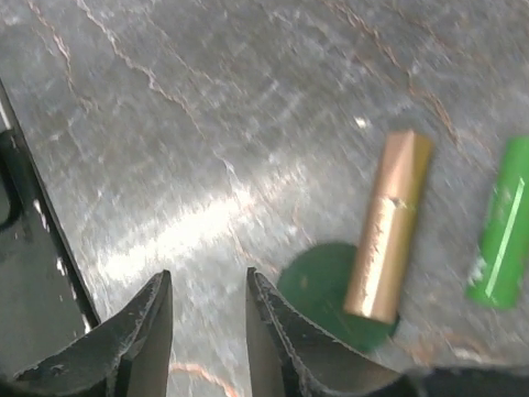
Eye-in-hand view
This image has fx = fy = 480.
To make more packing room between the gripper and the gold tube, which direction should the gold tube be pushed, as seen from the camera, right or left?
Answer: Right
From the camera's point of view, which way should the gripper move to reach the gold tube, right or left?
Answer: Right
